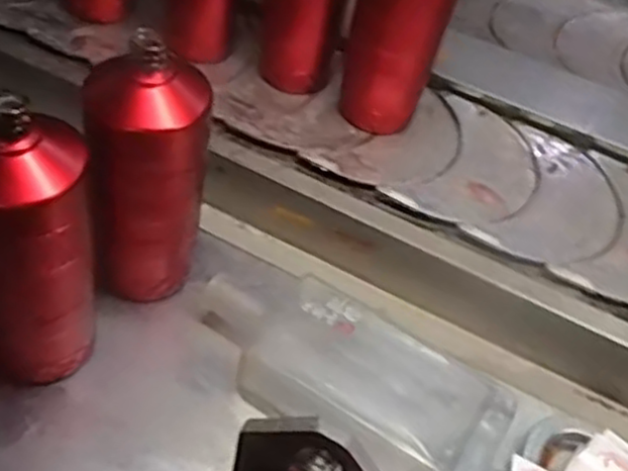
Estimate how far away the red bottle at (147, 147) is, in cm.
50.8
